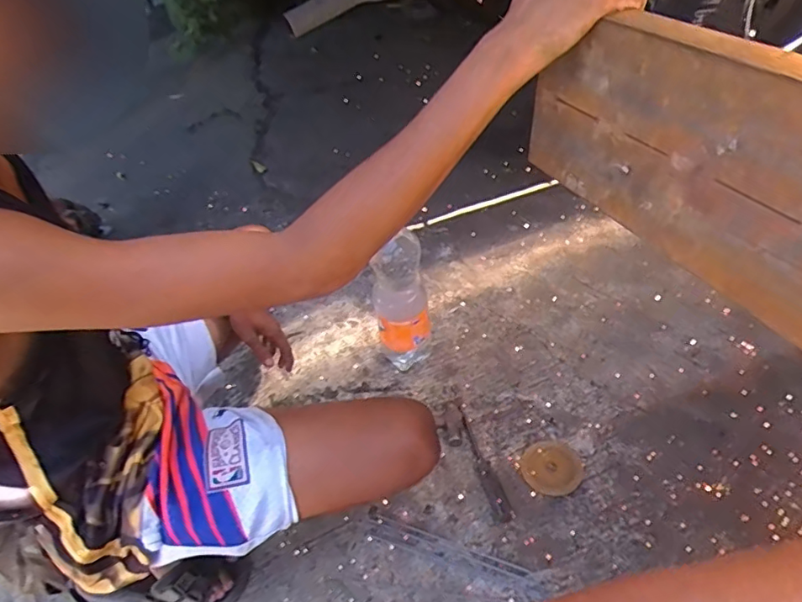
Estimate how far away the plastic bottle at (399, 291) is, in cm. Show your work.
Edges: (392, 238), (408, 369)
True size across the view ≈ 24.9 cm
Apparent size = √((408 − 392)² + (369 − 238)²) = 132 px
Focal length ≈ 530 px
Depth = focal length × true size / apparent size = 530 × 24.9 / 132 = 100.0 cm
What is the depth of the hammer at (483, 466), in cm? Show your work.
Edges: (443, 404), (506, 523)
True size across the view ≈ 23.5 cm
Apparent size = √((506 − 443)² + (523 − 404)²) = 135 px
Depth = focal length × true size / apparent size = 530 × 23.5 / 135 = 92.3 cm
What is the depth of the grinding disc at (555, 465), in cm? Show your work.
Edges: (517, 468), (584, 468)
True size across the view ≈ 11.4 cm
Apparent size = 584 − 517 = 67 px
Depth = focal length × true size / apparent size = 530 × 11.4 / 67 = 90.2 cm
